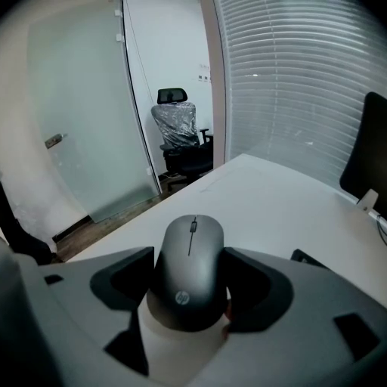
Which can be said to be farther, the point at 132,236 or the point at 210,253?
the point at 132,236

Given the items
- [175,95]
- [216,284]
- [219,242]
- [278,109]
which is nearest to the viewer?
[216,284]

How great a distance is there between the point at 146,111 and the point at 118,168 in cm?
74.9

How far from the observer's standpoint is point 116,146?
0.90 meters

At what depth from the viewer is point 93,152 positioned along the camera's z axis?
2.585 feet

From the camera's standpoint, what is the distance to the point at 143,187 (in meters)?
1.27

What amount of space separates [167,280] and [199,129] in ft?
4.95

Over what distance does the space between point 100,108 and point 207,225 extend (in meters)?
1.22

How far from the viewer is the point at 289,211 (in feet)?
0.54

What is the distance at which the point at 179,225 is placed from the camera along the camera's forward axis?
0.354 ft

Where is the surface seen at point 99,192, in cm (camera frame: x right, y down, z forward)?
(-98.1, -1.3, 97.9)

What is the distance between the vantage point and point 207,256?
0.280ft

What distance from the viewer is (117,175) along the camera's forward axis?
1.02 meters

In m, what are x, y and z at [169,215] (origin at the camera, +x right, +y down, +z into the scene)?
(-0.040, 0.036, 0.186)

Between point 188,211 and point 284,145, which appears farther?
point 284,145

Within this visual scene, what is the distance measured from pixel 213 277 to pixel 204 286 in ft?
0.04

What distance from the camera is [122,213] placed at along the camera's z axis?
1.22 metres
